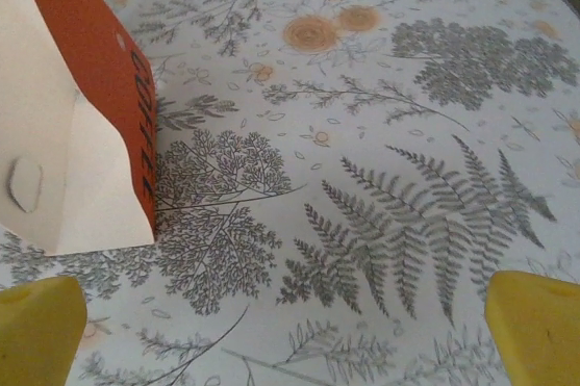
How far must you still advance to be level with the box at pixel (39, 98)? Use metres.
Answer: 0.147 metres
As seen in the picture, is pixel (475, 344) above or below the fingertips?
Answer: below
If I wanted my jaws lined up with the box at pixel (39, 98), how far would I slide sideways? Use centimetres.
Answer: left by 13.7 centimetres
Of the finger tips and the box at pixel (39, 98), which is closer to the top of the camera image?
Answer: the box at pixel (39, 98)
